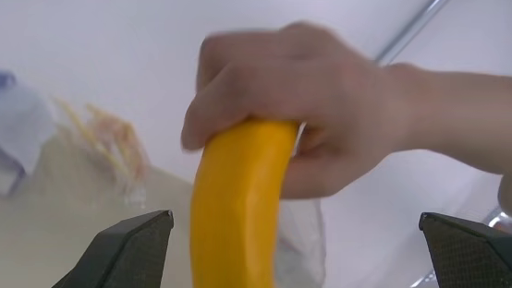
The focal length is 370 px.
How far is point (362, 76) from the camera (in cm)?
14.6
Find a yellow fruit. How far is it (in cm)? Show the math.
Position in the image: (234, 209)
Edges: (191, 263), (272, 268)
Size in pixels = √((272 − 191)² + (268 − 263)²) = 81 px
True size ≈ 2.7 cm
Depth = focal length × true size / size in pixels = 370 × 2.7 / 81 = 12.3 cm
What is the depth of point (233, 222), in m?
0.116
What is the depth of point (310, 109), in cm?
13.6
